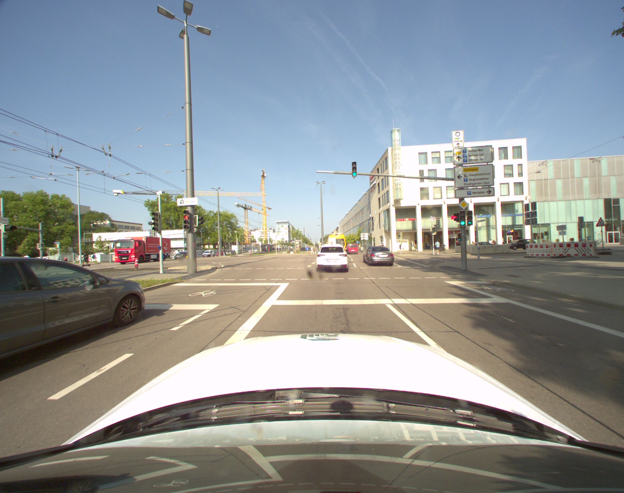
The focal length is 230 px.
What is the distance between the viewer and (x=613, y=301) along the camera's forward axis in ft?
17.8

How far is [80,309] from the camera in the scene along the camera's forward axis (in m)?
3.67

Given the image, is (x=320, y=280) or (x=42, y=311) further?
(x=320, y=280)

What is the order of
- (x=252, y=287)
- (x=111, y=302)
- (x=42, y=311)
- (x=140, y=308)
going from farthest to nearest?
(x=252, y=287), (x=140, y=308), (x=111, y=302), (x=42, y=311)

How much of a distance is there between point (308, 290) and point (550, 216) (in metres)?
63.1

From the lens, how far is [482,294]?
703 cm

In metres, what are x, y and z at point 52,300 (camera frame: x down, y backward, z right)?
(0.78, -3.35, -3.79)

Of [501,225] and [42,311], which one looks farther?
[501,225]

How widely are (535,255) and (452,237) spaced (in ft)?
119

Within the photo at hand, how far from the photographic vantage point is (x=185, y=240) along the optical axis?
7231 cm

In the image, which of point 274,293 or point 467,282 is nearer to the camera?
point 274,293

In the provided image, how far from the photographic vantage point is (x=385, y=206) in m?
50.6

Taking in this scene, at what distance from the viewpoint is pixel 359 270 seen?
13.6 m

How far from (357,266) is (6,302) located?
1529cm

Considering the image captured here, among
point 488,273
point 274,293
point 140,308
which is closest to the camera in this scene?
point 140,308

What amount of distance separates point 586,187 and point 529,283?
207ft

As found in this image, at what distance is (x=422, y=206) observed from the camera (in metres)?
48.5

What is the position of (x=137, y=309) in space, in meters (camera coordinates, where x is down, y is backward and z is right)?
(1.32, -4.88, -3.74)

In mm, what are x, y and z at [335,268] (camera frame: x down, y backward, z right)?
(1206, -12207, 1003)

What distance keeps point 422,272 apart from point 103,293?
12.5 metres

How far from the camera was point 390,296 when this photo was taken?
686 centimetres

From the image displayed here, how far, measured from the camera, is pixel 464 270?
12675 mm

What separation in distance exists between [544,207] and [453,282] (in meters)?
57.7
